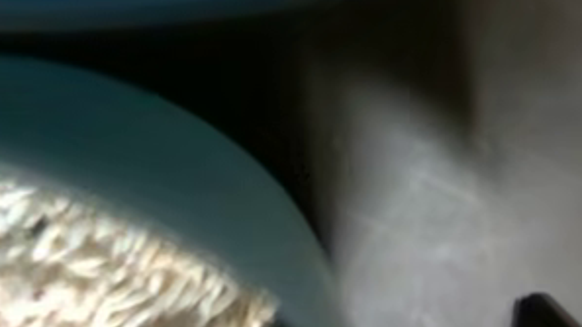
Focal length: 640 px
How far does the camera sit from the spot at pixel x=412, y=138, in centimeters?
10.2 cm

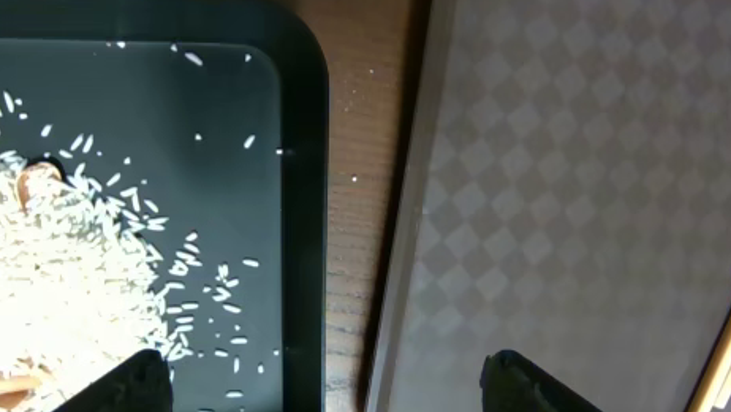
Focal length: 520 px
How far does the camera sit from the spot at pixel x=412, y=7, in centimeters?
19.6 cm

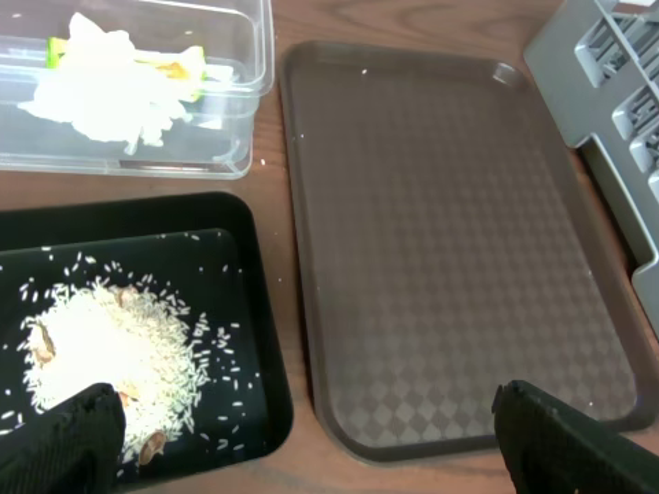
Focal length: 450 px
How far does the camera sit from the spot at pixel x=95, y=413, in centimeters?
8.3 cm

